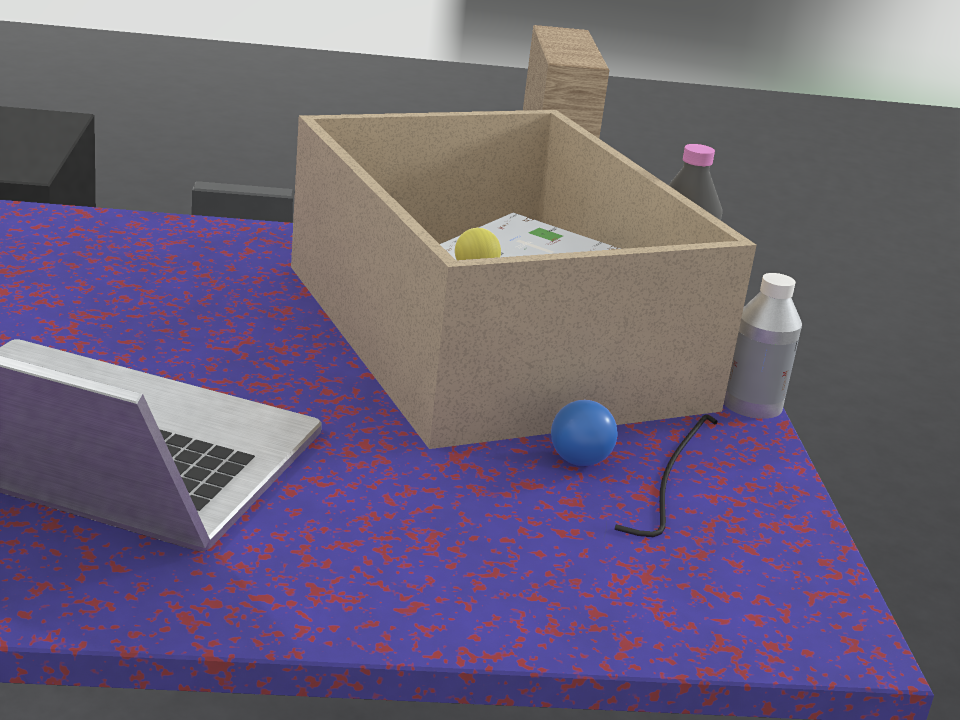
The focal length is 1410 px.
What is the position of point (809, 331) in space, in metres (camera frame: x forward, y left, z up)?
(3.706, -0.867, 0.075)

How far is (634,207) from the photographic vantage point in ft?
4.663

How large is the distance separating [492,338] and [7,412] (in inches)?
16.00

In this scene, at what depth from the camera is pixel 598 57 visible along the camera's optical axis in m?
4.017

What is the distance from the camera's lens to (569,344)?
48.12 inches

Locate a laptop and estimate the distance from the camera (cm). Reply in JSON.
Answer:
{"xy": [125, 451], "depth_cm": 94.2}

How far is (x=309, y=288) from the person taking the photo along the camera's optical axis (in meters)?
1.477

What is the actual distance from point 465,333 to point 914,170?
4.309 m

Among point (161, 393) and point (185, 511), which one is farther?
point (161, 393)

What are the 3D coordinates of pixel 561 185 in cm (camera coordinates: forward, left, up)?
(155.9, -9.0, 19.3)

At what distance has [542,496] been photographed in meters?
1.161

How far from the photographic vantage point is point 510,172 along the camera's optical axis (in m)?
1.577

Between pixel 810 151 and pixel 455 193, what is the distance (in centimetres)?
388.7

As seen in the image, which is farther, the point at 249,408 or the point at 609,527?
the point at 249,408

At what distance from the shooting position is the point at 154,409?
119.7 centimetres

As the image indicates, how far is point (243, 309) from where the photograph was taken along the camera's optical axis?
1.422 m

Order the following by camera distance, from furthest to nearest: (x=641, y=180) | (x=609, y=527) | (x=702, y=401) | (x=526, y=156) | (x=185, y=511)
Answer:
(x=526, y=156) > (x=641, y=180) > (x=702, y=401) > (x=609, y=527) > (x=185, y=511)

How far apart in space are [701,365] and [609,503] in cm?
20.0
